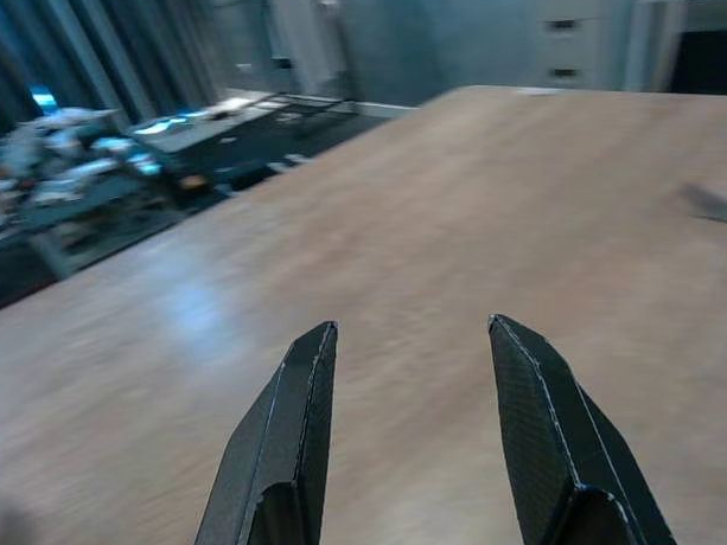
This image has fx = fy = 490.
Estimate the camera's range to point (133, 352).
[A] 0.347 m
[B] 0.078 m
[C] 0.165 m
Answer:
[A]
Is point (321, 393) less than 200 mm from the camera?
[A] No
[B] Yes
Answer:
[B]
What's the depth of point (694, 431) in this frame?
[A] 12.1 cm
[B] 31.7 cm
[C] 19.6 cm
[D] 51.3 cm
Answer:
[C]
